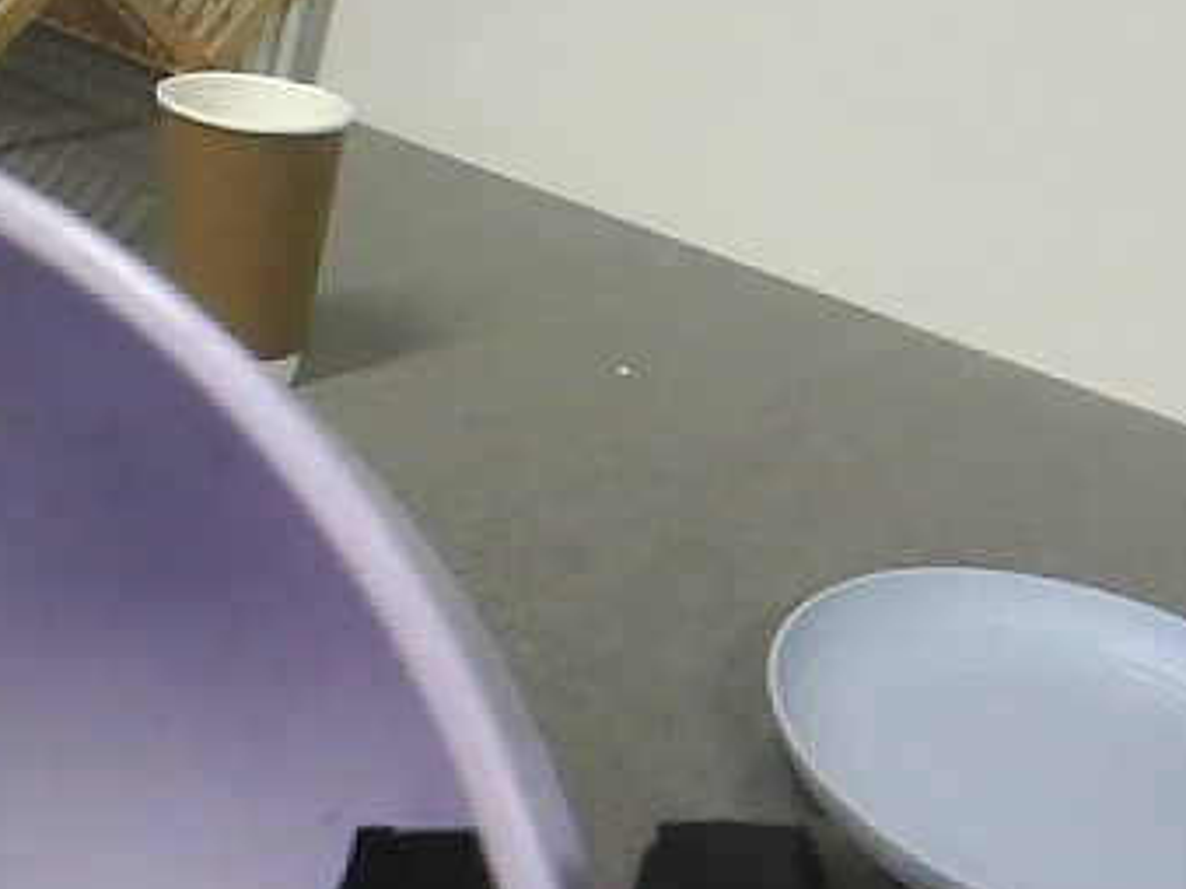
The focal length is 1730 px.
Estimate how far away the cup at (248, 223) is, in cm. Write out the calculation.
True size ≈ 7.1 cm
Endpoints: (166, 206), (323, 239)
Apparent size = √((323 − 166)² + (239 − 206)²) = 160 px
Distance = focal length × true size ÷ apparent size = 1730 × 7.1 ÷ 160 = 76.8 cm
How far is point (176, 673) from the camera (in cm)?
14.4
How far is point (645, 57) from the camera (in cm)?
111.9
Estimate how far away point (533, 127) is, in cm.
118.6
